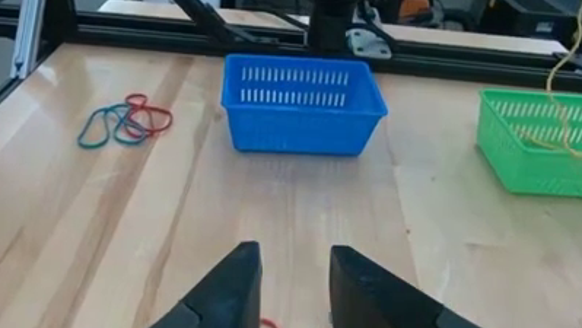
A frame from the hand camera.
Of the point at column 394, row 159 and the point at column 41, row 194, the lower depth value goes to the point at column 41, row 194.
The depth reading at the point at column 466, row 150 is 50.8 cm.
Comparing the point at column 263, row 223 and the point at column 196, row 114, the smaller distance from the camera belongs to the point at column 263, row 223.
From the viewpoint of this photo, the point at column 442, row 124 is 54.8 cm away.
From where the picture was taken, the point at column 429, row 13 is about 208.4 cm away.
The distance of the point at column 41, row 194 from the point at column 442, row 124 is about 42.1 cm.
